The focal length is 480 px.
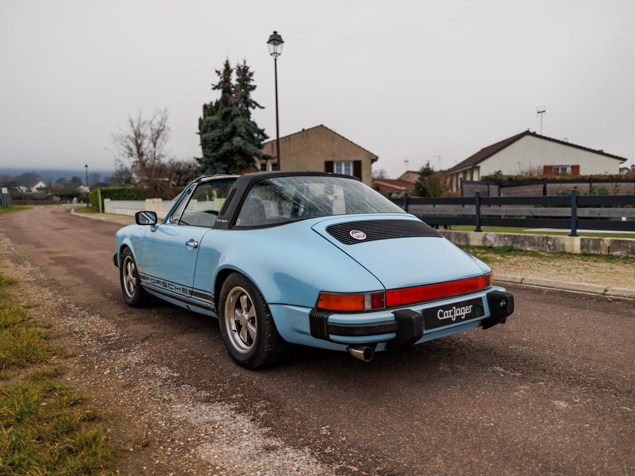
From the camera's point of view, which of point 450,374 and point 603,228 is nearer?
point 450,374

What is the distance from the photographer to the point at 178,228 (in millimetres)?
4739

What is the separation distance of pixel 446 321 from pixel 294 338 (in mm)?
1022

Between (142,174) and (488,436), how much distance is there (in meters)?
39.3

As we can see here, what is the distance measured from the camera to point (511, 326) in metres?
4.87

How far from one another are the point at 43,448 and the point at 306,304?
1.63m

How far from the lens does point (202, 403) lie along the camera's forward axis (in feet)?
10.4

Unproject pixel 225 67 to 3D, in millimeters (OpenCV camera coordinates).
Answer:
(-6088, -11357, 32030)

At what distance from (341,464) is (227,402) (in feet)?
3.42

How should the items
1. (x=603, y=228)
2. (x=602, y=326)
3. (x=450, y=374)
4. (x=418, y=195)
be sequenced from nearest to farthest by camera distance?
(x=450, y=374), (x=602, y=326), (x=603, y=228), (x=418, y=195)

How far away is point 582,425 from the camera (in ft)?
9.14

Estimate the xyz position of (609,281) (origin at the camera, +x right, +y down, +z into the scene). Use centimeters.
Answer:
(414, 62, 687)

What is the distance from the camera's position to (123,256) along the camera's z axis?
5999mm

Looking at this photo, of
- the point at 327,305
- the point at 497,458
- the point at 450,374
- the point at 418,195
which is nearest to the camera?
the point at 497,458

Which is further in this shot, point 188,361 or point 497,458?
point 188,361

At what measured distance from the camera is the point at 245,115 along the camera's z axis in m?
32.6

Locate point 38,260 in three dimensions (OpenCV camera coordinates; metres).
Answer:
(-6.08, 0.48, 10.48)

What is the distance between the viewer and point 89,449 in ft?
8.18

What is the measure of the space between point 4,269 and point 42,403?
288 inches

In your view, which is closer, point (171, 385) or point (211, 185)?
point (171, 385)

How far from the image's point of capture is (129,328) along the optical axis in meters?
4.96

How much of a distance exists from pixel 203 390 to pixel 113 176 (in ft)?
202

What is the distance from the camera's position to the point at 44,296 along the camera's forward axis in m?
6.54
